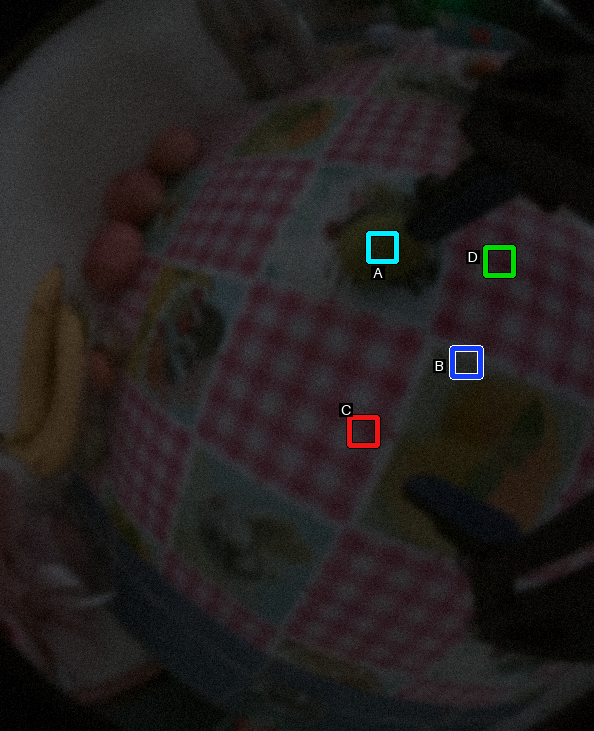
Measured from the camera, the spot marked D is 14.2 cm away.
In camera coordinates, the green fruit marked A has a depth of 13.3 cm.
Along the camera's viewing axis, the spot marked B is 14.1 cm out.
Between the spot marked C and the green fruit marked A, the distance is 9.9 cm.
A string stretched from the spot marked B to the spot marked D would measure 7.0 cm.
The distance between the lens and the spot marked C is 15.2 cm.
